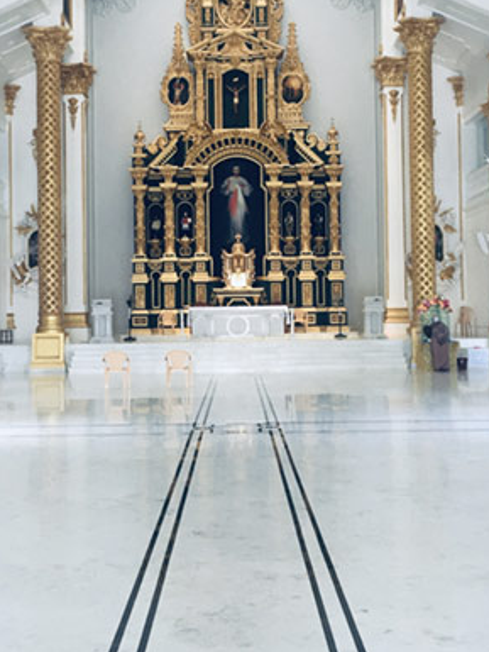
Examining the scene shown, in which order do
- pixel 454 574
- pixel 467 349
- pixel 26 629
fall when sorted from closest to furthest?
pixel 26 629
pixel 454 574
pixel 467 349

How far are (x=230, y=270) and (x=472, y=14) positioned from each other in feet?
27.0

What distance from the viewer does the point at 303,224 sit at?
24.2 m

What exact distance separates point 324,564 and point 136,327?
65.8 ft

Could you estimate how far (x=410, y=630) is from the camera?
319 cm

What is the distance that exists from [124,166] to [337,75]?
5.65 m

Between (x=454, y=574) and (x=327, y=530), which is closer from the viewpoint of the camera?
(x=454, y=574)

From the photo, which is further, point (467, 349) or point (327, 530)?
point (467, 349)

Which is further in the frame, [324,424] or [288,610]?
[324,424]

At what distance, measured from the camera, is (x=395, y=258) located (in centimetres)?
2200

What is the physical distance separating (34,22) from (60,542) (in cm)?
1717

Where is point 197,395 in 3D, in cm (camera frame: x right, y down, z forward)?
(-57, 82, 1253)

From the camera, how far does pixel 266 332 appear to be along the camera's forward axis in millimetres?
22448

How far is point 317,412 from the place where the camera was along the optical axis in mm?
10094

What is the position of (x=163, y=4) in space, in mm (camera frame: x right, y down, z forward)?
(-1985, -7859, 25169)

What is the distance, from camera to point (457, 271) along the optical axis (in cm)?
2352

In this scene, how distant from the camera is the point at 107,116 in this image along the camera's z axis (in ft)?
82.1

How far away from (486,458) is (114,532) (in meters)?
3.06

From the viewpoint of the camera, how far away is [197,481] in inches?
237

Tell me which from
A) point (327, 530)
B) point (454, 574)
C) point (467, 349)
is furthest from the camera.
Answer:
point (467, 349)

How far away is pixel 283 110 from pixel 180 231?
381cm

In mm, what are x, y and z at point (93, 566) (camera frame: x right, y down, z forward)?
(-576, 917, 4036)

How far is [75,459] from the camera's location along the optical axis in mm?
6998
